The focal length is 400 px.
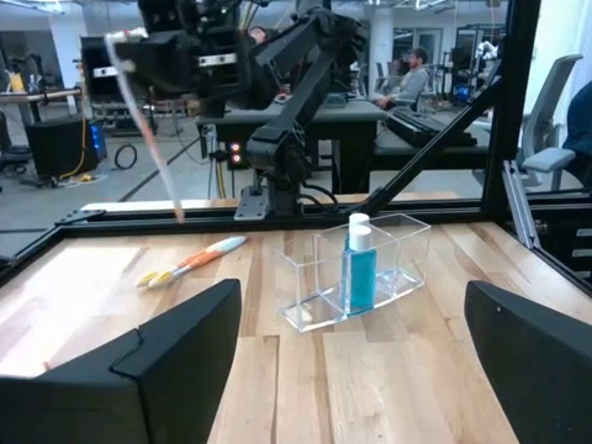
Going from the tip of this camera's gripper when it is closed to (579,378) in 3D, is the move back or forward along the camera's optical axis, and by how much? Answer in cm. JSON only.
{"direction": "back", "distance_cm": 4.5}

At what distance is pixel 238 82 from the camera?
1.411ft

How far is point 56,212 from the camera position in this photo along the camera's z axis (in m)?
3.30

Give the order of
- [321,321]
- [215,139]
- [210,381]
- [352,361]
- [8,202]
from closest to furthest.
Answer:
[210,381]
[352,361]
[321,321]
[215,139]
[8,202]

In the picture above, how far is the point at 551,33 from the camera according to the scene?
2494 mm

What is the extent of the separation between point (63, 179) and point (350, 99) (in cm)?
374.1

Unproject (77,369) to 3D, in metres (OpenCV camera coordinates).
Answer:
(-0.033, 0.022, 0.062)

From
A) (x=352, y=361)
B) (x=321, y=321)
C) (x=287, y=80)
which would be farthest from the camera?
(x=287, y=80)

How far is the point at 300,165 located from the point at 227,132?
38.9cm

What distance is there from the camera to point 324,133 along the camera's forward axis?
0.94 metres

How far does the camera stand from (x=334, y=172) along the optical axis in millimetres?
995

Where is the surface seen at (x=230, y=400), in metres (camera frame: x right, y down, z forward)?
(-0.054, 0.147, 0.329)

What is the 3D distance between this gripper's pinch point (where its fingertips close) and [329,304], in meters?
0.35

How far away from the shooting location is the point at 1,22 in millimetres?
3958

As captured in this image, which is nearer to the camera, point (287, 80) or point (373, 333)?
point (373, 333)

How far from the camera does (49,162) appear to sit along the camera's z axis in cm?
378.3

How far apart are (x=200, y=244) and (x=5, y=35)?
183.68 inches

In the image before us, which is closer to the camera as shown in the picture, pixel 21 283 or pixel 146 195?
pixel 21 283

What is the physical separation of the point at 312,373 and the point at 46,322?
30.1 centimetres

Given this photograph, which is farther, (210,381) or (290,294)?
(290,294)

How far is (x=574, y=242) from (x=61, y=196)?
3.96 metres

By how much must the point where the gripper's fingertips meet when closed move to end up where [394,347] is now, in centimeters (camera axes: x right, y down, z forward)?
(7.9, 10.2, 27.3)

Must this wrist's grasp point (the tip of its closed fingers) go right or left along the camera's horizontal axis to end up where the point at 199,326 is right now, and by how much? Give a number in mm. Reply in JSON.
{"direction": "left", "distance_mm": 35}

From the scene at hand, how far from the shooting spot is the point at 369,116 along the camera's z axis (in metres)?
0.93

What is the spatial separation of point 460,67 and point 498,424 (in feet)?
13.21

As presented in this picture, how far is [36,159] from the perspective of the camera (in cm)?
370.0

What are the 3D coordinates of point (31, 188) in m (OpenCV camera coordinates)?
(-2.511, -0.322, 3.915)
